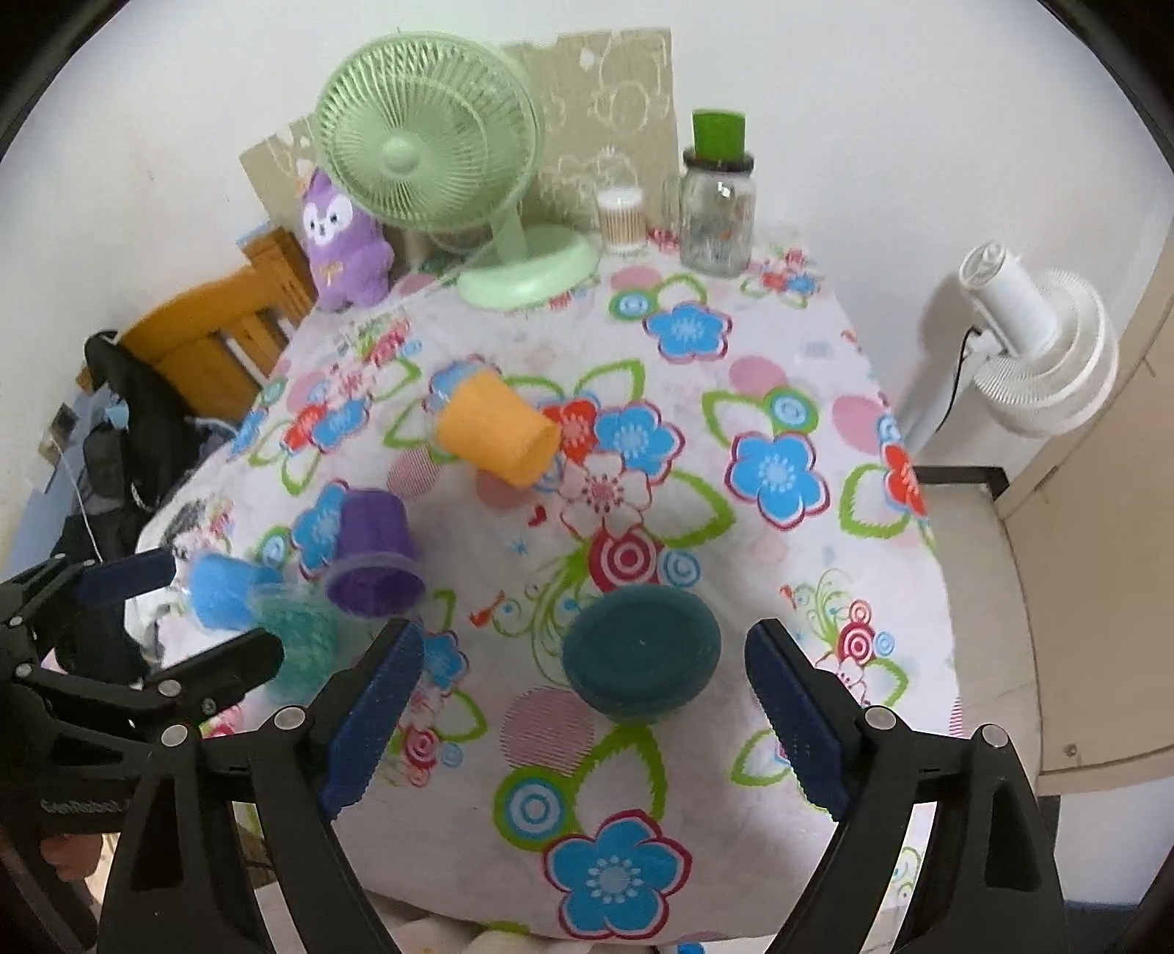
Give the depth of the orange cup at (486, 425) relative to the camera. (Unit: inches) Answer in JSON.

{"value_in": 11.8}

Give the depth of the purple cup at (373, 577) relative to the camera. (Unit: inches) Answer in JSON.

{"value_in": 11.1}

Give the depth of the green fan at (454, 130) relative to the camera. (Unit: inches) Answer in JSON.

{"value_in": 9.7}

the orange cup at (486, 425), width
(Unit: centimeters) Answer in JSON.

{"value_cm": 5.7}

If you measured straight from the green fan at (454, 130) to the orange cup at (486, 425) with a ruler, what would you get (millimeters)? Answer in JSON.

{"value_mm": 239}

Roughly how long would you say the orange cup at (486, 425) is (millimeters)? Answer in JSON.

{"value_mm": 87}

